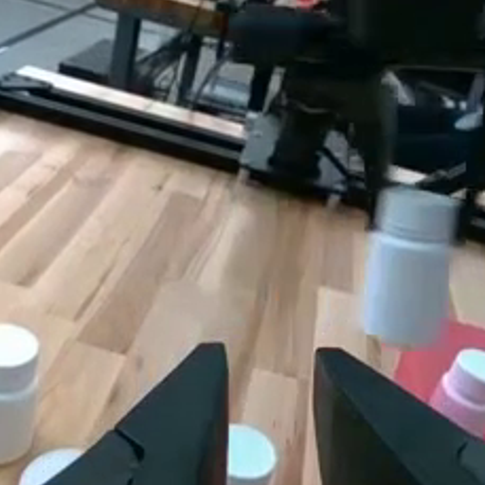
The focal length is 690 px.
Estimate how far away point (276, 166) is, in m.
0.80
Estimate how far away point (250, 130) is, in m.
0.90
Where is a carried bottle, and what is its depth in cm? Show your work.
Location: (411, 270)
Edge pixels: (401, 346), (417, 186)
Apparent size = sqrt((417 - 401)**2 + (346 - 186)**2) = 161 px
Physical size ~ 7.6 cm
Distance = focal length * physical size / apparent size = 690 * 7.6 / 161 = 32.6 cm
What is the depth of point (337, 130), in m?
0.81
